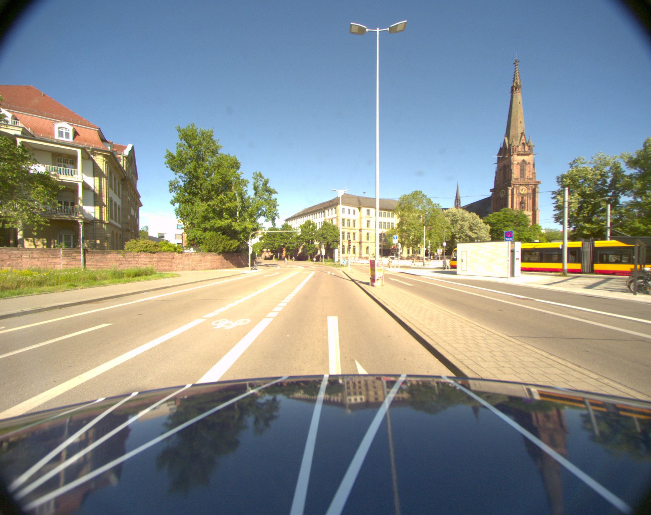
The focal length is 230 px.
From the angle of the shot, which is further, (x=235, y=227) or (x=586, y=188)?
(x=586, y=188)

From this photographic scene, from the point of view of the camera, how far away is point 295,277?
62.7 feet

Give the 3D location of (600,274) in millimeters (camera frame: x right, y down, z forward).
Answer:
(24986, 1307, 20851)

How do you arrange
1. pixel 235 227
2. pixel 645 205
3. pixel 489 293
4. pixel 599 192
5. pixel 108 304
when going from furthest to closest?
pixel 599 192, pixel 645 205, pixel 235 227, pixel 489 293, pixel 108 304

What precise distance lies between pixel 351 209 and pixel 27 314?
251ft

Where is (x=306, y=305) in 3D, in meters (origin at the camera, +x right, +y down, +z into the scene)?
(-0.74, 1.63, 8.23)

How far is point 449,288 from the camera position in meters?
12.6

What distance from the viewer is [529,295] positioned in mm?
10090

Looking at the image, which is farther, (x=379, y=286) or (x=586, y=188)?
(x=586, y=188)

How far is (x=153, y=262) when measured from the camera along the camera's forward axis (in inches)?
947

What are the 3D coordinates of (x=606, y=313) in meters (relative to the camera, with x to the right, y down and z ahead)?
(8.53, 1.64, 6.98)

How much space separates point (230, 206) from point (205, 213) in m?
4.50

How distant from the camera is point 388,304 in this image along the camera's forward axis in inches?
294

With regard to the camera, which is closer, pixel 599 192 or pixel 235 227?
pixel 235 227

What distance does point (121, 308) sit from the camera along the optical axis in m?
8.48

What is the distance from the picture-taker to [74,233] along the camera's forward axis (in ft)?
94.1

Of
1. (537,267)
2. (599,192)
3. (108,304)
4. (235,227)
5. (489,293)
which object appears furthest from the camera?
(599,192)

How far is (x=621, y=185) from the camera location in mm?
36648

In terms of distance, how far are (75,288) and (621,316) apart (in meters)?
21.8

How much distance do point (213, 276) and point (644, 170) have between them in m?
64.3

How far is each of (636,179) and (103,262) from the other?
79.5 meters

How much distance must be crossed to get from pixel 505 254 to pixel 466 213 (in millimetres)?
56100

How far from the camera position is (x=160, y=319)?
22.1 feet
